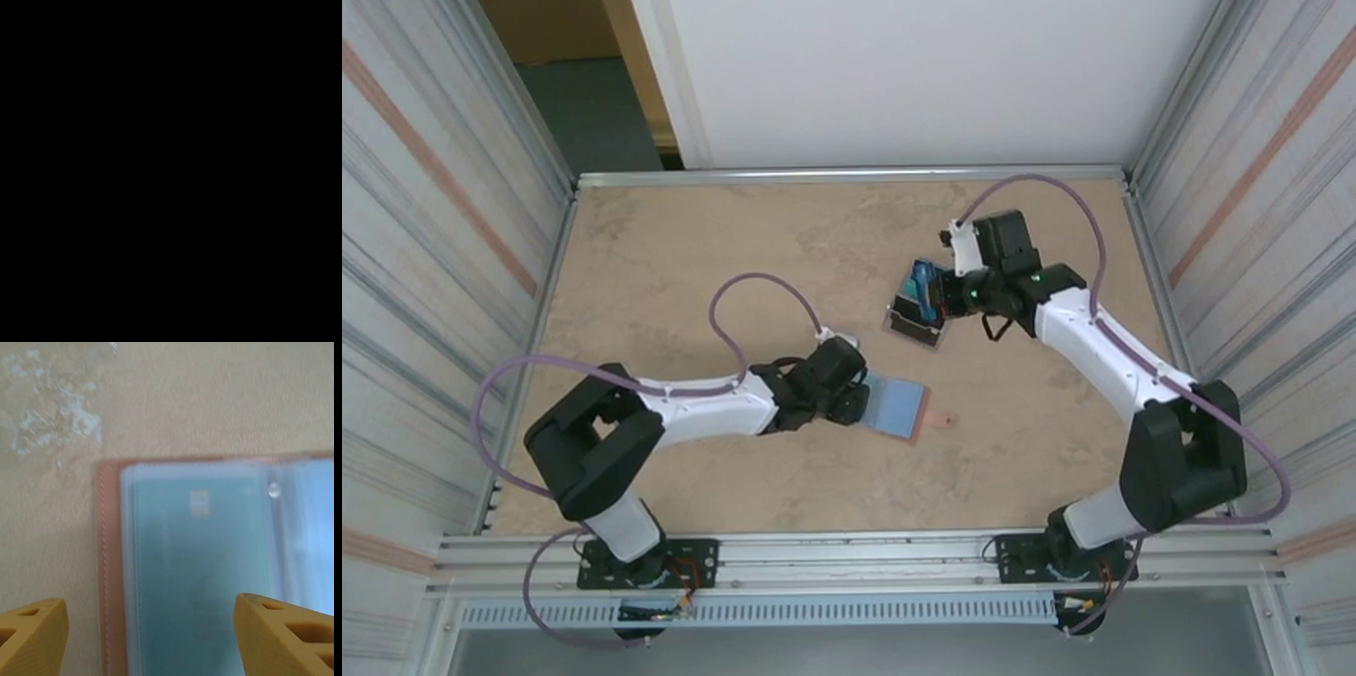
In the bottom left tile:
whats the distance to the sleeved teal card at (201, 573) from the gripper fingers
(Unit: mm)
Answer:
28 mm.
